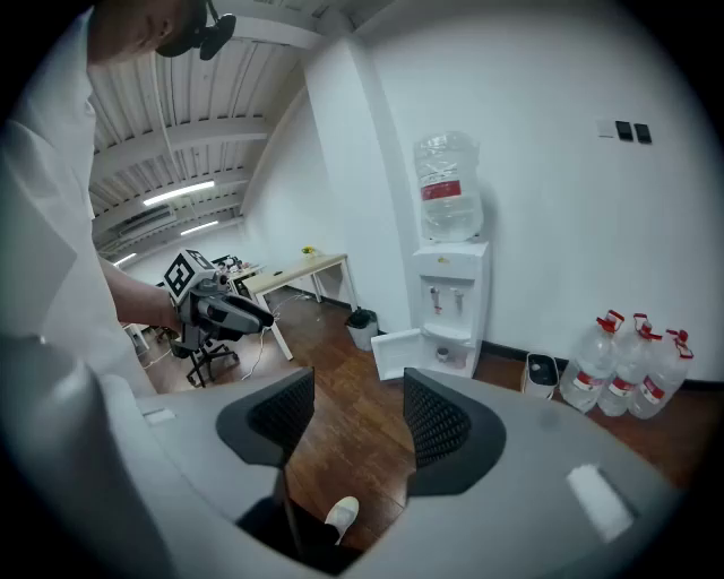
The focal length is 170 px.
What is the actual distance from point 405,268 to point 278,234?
281.5 centimetres

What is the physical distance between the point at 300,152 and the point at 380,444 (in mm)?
2771

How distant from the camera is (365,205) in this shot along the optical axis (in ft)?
3.448

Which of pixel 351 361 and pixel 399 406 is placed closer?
pixel 399 406

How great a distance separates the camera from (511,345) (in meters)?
0.919

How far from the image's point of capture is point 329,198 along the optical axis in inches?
65.71

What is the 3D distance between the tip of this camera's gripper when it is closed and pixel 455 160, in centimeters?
72.9

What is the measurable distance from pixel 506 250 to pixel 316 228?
6.400 feet

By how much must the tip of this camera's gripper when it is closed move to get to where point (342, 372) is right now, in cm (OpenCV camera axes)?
(-15.6, 61.0, 114.1)

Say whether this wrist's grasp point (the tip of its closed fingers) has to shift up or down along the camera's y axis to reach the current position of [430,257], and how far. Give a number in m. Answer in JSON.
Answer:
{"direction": "up", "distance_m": 0.181}

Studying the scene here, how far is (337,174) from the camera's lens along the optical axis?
1108 mm

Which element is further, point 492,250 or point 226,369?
point 226,369

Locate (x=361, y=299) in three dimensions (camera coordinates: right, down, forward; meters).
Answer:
(-0.015, 0.101, 1.500)

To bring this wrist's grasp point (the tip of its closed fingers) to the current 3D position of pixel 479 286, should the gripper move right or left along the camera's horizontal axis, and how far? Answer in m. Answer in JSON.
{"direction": "right", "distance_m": 0.458}

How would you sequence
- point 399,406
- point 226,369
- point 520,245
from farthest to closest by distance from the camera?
point 226,369 → point 399,406 → point 520,245

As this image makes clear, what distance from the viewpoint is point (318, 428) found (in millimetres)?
835

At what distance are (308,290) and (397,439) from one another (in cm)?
273.6

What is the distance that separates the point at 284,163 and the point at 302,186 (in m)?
0.602

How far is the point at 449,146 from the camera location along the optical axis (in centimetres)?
47.5

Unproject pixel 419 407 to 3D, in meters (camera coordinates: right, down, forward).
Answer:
(0.030, 0.063, 0.077)

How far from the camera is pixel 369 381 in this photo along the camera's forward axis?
111.3 cm

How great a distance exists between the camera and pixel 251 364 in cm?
149.6

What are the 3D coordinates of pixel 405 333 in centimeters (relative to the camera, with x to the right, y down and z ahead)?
(23.8, 25.5, 92.8)

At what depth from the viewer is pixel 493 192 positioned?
28.17 inches

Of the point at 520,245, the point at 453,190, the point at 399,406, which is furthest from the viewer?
the point at 399,406

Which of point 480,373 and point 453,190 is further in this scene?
point 480,373

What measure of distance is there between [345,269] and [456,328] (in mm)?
1298
